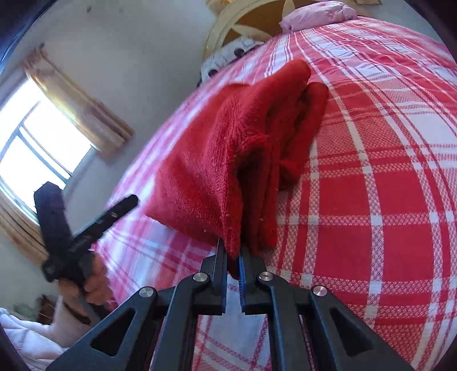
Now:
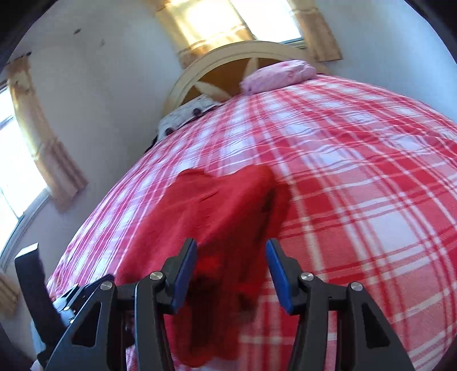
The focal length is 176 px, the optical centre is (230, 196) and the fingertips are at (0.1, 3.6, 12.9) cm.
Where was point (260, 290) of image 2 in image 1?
[301, 168]
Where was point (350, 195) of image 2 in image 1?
[389, 96]
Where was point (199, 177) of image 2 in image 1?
[239, 88]
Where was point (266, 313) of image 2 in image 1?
[306, 190]
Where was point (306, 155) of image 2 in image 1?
[346, 69]
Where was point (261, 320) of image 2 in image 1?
[301, 198]
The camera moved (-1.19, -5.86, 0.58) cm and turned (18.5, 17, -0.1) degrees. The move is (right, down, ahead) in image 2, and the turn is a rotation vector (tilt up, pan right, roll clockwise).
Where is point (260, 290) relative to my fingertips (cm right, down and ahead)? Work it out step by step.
Match in image 1: (301, 168)
Lens distortion: too large to triangulate
Estimated depth: about 13.4 cm
Right of the camera: about 2.6 cm
Down from the camera: about 8.0 cm
Offset = (right, down, depth) - fingertips = (2.6, 8.0, 13.4) - (0.1, 3.6, 12.9) = (2.5, 4.4, 0.5) cm
Is that point where the fingertips would close? no
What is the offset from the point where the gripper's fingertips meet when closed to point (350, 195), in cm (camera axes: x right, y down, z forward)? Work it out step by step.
Match in image 1: (389, 96)
Lens distortion: too large to triangulate
Estimated depth: about 16.8 cm
Right of the camera: about 13.8 cm
Down from the camera: about -0.2 cm
Offset = (right, down, depth) - fingertips = (13.8, -0.2, 16.8) - (0.1, 3.6, 12.9) = (13.7, -3.8, 3.9) cm
Is that point where the fingertips would close? no
